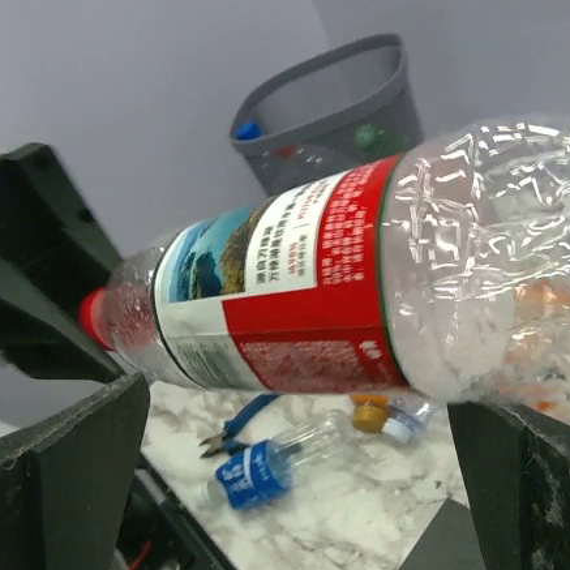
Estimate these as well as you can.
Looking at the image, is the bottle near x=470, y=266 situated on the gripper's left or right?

That's right.

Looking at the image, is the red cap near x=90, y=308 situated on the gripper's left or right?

That's left.

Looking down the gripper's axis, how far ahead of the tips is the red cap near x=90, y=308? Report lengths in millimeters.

70 millimeters or so.

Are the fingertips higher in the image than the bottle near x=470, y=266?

No.

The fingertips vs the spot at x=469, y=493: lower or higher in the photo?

In the photo, the fingertips appear higher than the spot at x=469, y=493.

